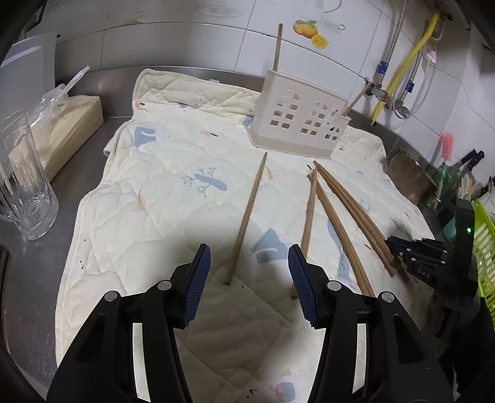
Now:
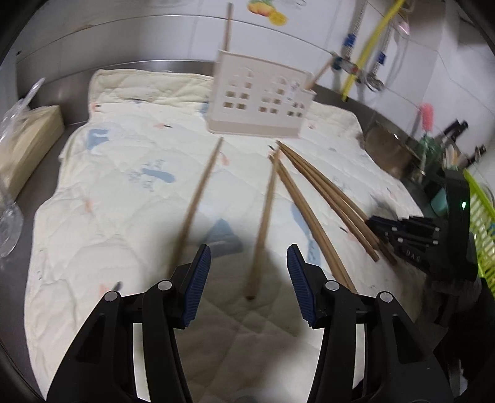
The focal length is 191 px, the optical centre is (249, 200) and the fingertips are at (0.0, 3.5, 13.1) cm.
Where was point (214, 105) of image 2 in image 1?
[261, 122]
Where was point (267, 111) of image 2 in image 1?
[308, 133]
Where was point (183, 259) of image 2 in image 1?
[239, 262]
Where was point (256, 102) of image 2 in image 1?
[299, 123]
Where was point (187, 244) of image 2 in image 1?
[242, 249]
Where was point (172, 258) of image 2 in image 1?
[230, 260]
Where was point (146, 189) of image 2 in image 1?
[200, 194]
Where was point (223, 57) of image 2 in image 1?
[273, 77]
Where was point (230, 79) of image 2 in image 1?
[278, 99]
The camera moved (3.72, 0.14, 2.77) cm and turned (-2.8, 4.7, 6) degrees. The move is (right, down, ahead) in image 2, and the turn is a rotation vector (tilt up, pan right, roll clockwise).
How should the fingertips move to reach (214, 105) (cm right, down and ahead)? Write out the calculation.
In image 1: (261, 122)
Lens distortion: too large to triangulate
Depth by eye: about 28.1 cm
Right of the camera: about -5.6 cm
Down from the camera: about -15.4 cm
Offset = (right, down, depth) - fingertips = (-5.6, -15.4, 28.1) - (0.0, 3.5, 13.1) = (-5.6, -18.9, 15.0) cm
If I closed now, would that point be between the fingertips? no
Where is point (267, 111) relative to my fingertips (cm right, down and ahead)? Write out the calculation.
In image 1: (308, 133)
Lens distortion: too large to triangulate
Depth by eye: about 30.8 cm
Right of the camera: about 3.2 cm
Down from the camera: about -15.5 cm
Offset = (right, down, depth) - fingertips = (3.2, -15.5, 30.8) - (0.0, 3.5, 13.1) = (3.2, -19.0, 17.7) cm
If I closed now, would that point be between the fingertips? no
